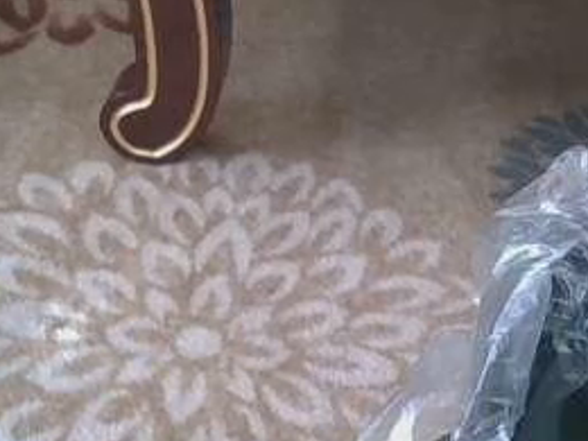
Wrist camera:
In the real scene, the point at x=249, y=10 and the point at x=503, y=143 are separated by 0.316 metres, point to point.
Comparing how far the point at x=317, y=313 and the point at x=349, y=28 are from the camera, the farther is the point at x=349, y=28.
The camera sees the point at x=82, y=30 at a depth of 0.913 metres.
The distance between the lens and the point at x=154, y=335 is 0.639 metres.
